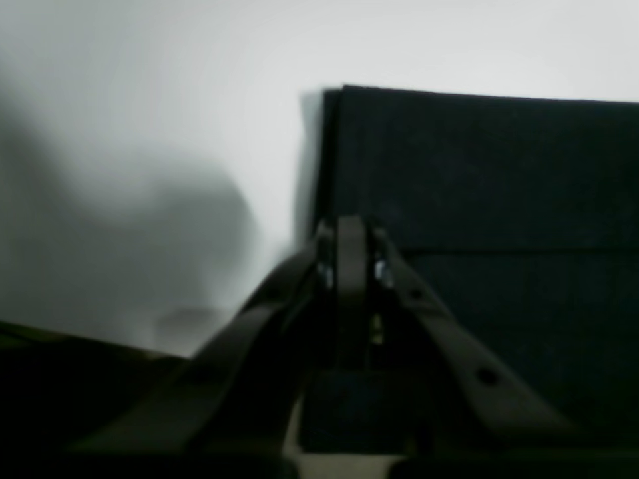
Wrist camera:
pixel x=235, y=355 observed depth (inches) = 2.7
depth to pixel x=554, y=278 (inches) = 6.8
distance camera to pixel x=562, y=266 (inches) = 6.7
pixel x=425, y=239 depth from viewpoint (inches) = 6.9
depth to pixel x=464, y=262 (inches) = 6.9
